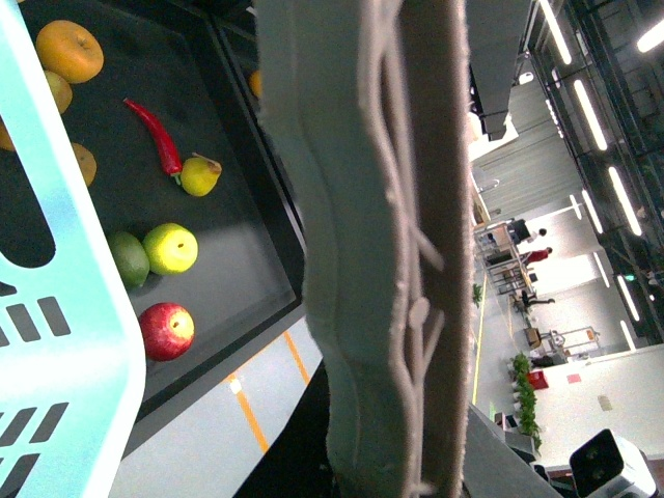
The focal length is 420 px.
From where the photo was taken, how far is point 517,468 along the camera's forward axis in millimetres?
62

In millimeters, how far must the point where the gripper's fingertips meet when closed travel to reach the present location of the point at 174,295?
601

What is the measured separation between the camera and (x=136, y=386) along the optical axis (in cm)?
20.9

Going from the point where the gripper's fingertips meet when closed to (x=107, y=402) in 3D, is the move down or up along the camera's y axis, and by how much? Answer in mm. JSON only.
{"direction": "down", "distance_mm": 52}

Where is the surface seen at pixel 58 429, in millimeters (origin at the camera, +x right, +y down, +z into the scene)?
(-129, 83, 194)

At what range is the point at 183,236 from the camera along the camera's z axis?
2.037 feet

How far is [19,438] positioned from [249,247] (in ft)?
2.191

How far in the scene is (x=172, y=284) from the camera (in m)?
0.649

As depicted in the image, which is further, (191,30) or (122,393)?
(191,30)

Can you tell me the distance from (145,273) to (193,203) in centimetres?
21.9

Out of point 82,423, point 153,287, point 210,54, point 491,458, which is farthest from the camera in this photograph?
point 210,54

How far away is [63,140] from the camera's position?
0.619 ft

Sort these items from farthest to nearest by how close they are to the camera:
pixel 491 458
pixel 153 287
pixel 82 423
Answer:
pixel 153 287 → pixel 82 423 → pixel 491 458

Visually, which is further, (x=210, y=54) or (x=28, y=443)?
(x=210, y=54)

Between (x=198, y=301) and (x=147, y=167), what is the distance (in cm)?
24.0

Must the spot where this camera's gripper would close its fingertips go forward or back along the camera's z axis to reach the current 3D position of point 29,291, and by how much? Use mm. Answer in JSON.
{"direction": "forward", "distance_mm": 120}

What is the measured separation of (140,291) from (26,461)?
430 millimetres

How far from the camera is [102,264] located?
206mm

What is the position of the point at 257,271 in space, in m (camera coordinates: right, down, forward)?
(-0.151, 0.038, 0.856)

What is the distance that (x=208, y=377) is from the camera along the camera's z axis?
60.2 centimetres

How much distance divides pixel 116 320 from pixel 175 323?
0.361 m

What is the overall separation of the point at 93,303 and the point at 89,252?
28 millimetres

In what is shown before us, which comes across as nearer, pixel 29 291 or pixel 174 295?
pixel 29 291

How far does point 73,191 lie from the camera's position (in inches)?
7.71

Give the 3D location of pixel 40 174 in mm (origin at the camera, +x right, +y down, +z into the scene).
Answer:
(-136, -37, 192)

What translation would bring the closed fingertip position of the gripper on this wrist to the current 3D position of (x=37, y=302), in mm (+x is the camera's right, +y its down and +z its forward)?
(-166, 5, 118)

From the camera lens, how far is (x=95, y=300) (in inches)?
8.30
